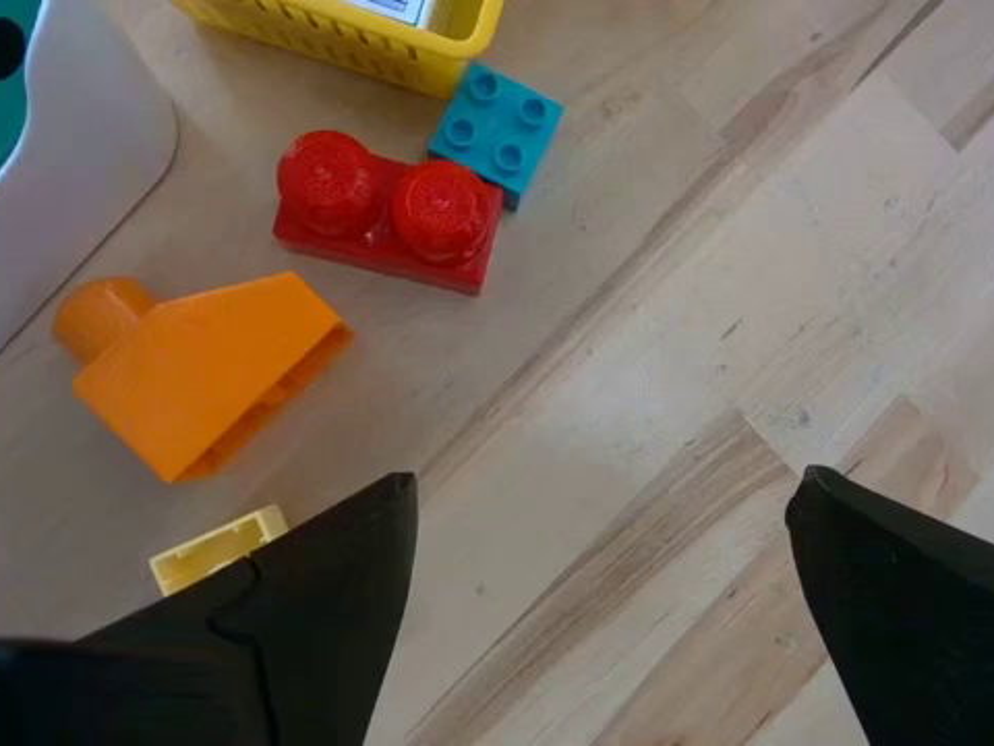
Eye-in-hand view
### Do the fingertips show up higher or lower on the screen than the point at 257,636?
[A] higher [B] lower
A

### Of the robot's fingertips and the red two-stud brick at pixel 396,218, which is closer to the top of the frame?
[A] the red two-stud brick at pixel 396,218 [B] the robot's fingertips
A

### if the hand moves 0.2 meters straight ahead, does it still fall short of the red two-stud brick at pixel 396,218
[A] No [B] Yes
A

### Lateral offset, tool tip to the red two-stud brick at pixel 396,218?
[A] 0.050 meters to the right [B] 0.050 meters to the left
B

